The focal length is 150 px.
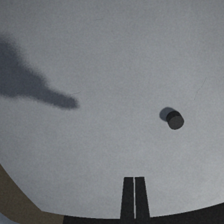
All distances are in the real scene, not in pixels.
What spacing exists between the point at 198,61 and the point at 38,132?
0.682 feet

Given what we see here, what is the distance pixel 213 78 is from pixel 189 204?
32.0 centimetres

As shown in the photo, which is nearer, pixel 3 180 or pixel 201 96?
pixel 201 96

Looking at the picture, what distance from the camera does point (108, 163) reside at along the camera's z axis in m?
0.199

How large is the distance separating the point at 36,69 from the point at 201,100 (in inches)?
7.29

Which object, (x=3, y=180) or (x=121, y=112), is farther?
(x=3, y=180)

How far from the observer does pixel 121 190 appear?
23.6cm

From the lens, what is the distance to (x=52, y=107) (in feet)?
0.521

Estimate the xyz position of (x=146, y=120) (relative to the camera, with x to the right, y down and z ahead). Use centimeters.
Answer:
(3.8, 0.9, 16.0)

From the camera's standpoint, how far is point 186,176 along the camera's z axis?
21.2cm

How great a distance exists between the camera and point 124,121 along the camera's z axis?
16.3 centimetres

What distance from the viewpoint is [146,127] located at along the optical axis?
16.4 cm

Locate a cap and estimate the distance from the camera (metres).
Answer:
(175, 120), 0.144 metres

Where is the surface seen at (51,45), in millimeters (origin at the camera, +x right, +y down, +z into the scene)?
(-61, -65, 125)

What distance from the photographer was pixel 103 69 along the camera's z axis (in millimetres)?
136

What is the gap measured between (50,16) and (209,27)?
153 mm

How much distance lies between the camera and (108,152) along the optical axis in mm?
188

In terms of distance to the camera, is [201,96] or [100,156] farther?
[100,156]
